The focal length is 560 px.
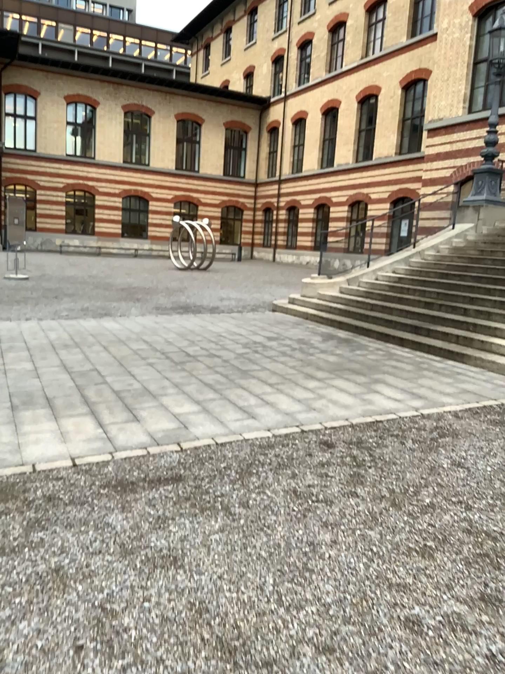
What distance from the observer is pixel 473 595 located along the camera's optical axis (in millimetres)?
2420

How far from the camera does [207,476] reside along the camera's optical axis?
3.56 meters

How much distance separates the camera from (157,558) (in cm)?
262

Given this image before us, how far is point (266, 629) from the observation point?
216 centimetres

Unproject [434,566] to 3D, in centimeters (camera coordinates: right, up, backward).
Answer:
(85, -110, -263)

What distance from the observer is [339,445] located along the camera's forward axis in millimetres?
4180

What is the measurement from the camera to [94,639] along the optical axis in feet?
6.78

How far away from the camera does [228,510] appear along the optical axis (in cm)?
311

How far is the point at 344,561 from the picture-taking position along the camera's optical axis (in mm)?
2645

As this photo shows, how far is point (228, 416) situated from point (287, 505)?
154 cm

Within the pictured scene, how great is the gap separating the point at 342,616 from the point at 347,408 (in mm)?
2795

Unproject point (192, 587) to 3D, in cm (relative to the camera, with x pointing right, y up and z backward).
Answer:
(-25, -110, -241)

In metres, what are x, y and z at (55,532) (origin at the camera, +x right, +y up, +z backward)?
(-0.99, -1.02, -2.84)

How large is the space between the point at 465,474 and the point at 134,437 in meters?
2.31

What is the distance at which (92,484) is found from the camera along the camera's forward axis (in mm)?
3400

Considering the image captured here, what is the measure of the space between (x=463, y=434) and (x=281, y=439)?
145 cm
